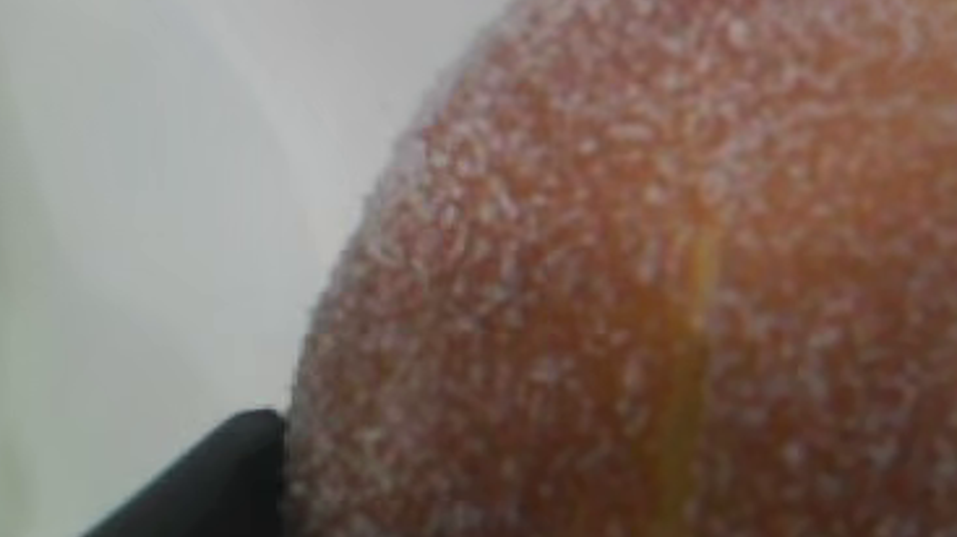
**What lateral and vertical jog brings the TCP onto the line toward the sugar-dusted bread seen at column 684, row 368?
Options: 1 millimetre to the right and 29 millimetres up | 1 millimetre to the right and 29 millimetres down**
1 millimetre to the right and 29 millimetres up

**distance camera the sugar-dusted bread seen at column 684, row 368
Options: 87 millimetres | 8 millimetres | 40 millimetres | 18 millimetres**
87 millimetres

